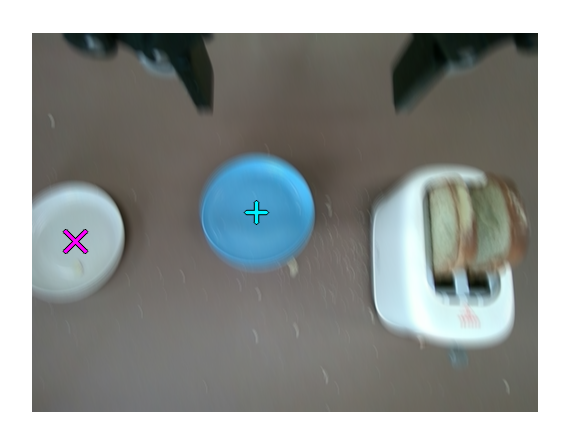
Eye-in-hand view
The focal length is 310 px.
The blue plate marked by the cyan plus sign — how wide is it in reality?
Approximately 19.9 cm.

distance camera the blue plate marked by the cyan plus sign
Approximately 55.6 cm.

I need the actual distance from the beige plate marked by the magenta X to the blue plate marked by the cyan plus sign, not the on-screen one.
Approximately 33.0 cm.

